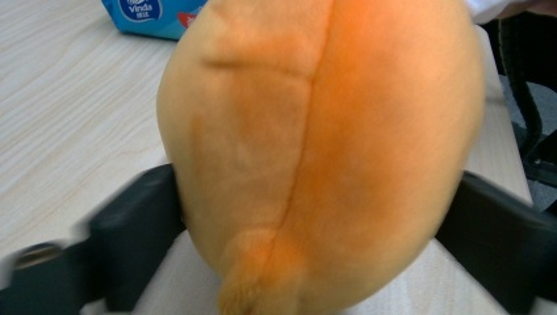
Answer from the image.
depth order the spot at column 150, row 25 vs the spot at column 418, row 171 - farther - the spot at column 150, row 25
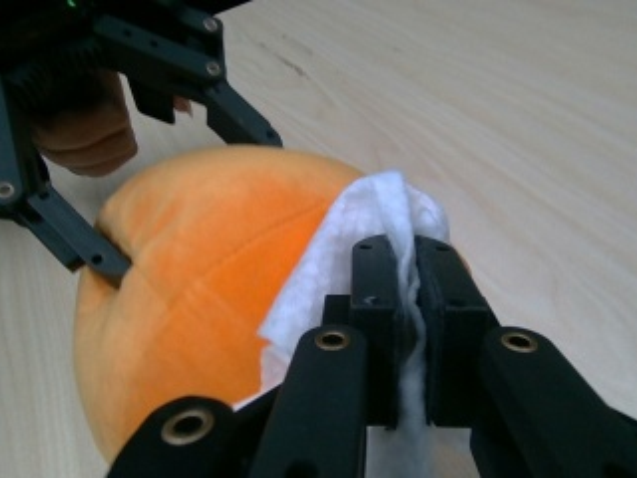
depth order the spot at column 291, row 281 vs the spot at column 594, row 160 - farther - the spot at column 594, row 160
